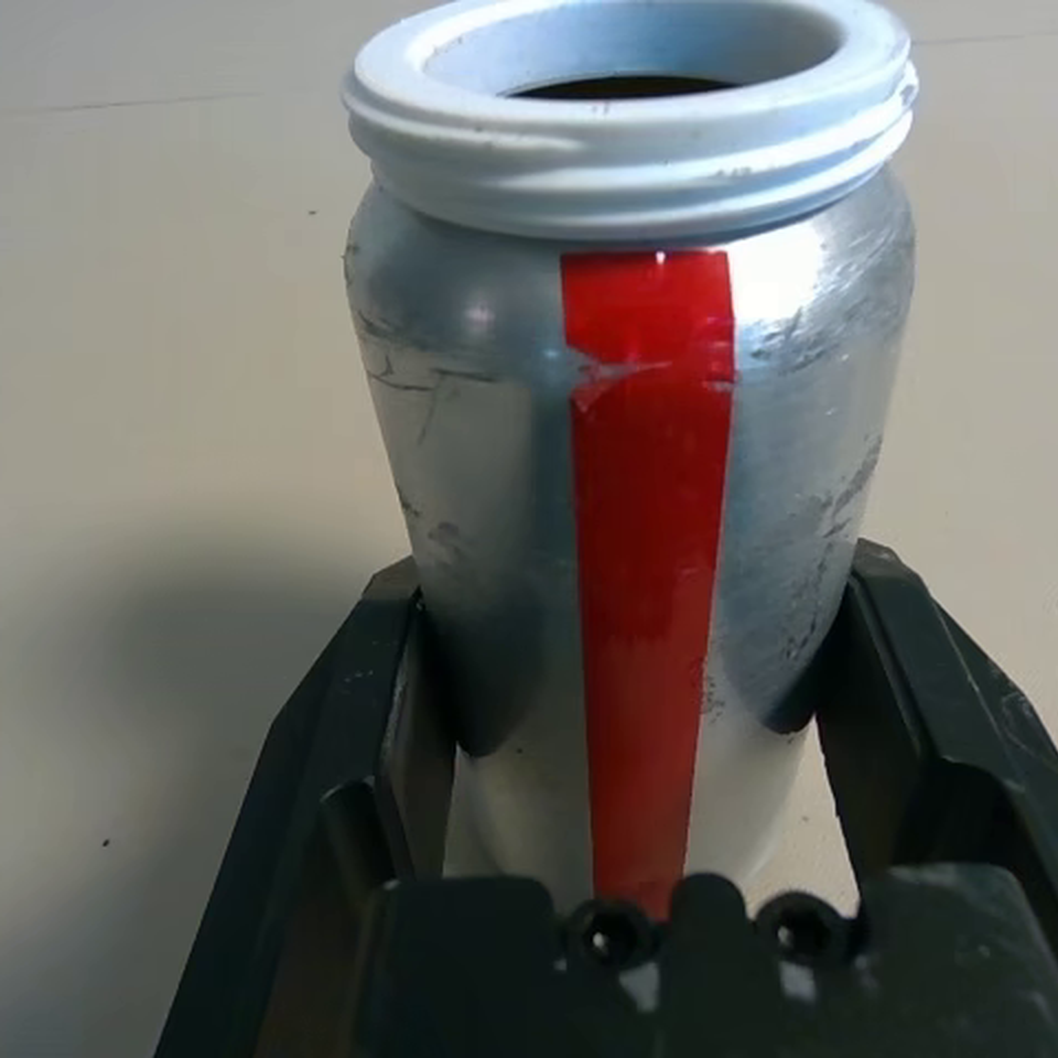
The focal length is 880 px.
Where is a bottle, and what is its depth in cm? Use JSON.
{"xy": [629, 439], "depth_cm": 6.8}
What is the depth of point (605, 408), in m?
0.067
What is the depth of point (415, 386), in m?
0.074
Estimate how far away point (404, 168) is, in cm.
6.5
